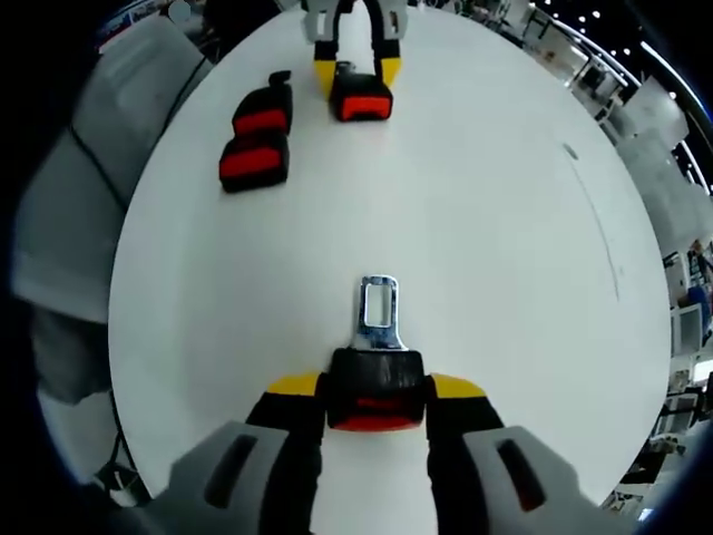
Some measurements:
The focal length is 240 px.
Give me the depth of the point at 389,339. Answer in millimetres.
About 131mm.
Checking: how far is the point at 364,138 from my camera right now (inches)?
Approximately 7.1in.
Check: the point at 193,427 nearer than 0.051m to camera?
no
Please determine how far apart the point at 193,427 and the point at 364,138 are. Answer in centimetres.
approx 26.6cm
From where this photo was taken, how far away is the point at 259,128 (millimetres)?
Maybe 150mm.
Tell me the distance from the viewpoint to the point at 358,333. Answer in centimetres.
The camera is 13.2cm from the point at 358,333.
